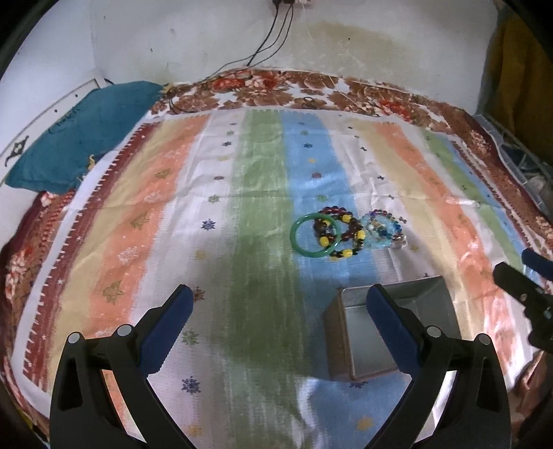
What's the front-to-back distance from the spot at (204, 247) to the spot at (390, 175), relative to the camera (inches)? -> 5 inches.
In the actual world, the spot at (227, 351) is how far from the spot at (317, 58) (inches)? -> 39 inches.
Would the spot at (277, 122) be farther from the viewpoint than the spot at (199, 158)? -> Yes.
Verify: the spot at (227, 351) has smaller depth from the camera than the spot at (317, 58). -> Yes.
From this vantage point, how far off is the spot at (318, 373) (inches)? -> 7 inches.
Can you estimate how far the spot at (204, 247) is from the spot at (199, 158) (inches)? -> 9 inches.
